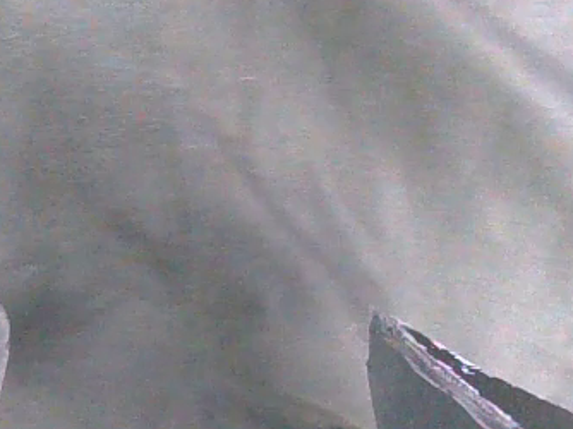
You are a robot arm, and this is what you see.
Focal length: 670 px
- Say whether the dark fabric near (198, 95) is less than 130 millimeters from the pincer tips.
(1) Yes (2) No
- (1) Yes
